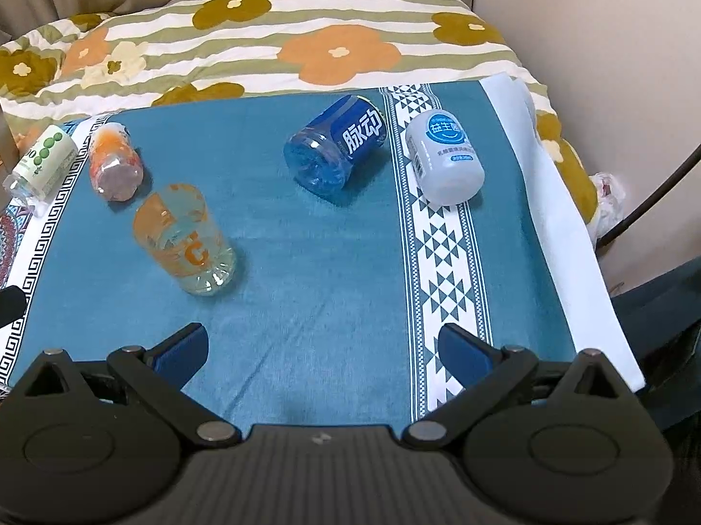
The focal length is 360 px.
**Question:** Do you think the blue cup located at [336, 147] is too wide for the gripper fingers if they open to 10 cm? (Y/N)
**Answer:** N

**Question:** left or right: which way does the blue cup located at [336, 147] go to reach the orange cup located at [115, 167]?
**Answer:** left

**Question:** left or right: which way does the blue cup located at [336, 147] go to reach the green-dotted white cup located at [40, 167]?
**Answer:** left

